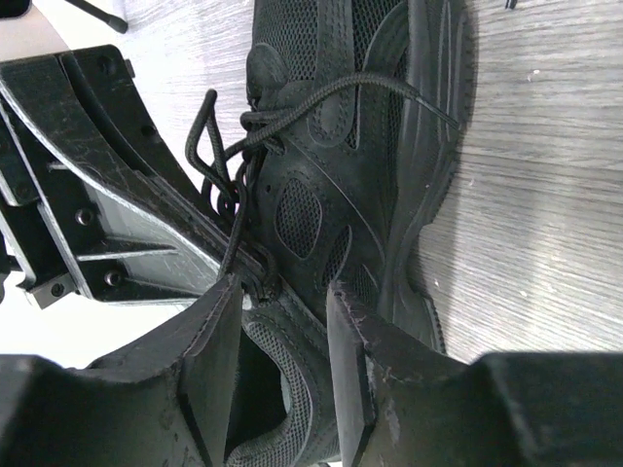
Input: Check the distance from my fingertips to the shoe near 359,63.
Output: 8.3 cm from the fingertips.
